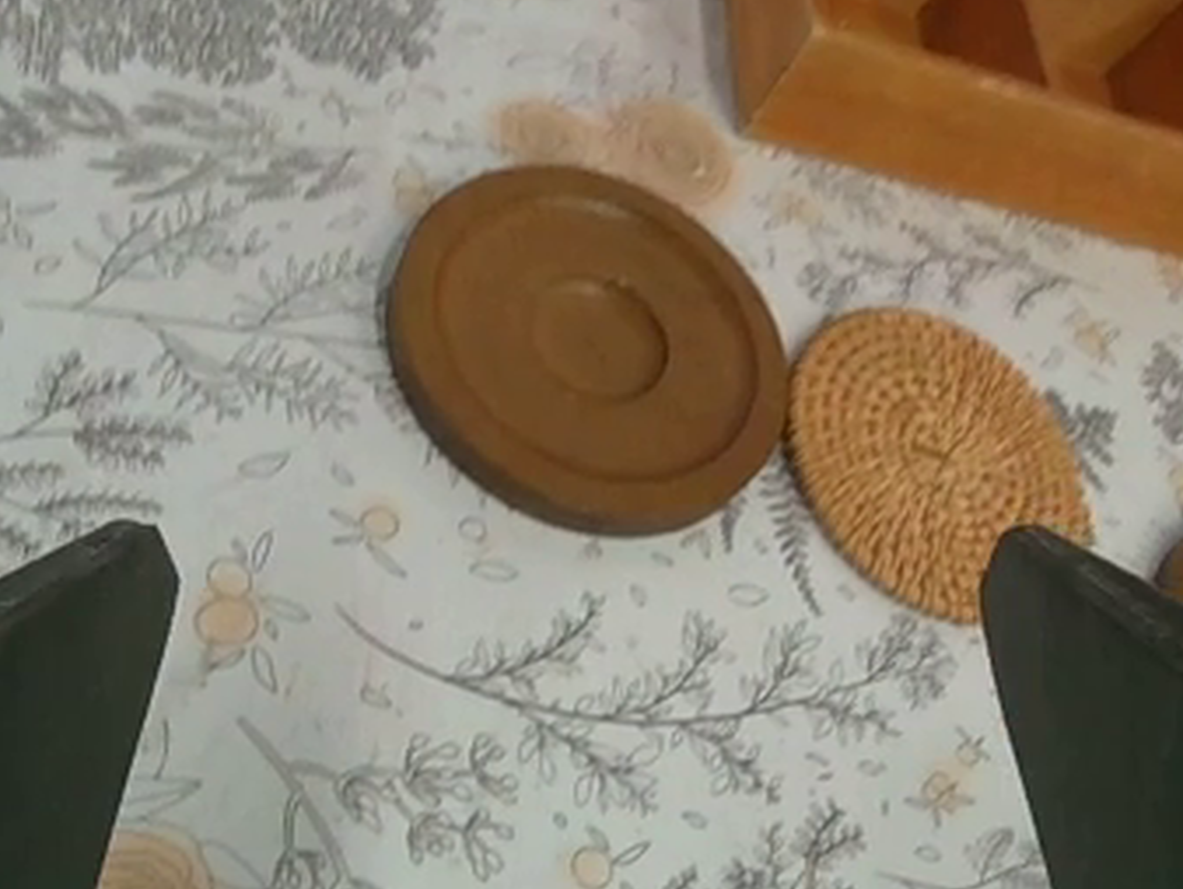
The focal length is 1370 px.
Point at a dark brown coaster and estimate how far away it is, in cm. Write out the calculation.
Pixel: (586, 355)
Endpoints: (436, 203), (728, 495)
Size in pixels = sqrt((728 - 436)**2 + (495 - 203)**2) = 413 px
True size ~ 10.6 cm
Depth = focal length * true size / size in pixels = 1370 * 10.6 / 413 = 35.2 cm
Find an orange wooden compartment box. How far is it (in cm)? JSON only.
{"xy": [1023, 64], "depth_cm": 44.3}
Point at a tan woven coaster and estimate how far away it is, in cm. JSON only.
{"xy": [929, 449], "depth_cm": 38.3}
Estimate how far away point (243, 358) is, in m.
0.321
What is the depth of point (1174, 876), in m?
0.103
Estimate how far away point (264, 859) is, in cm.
26.5
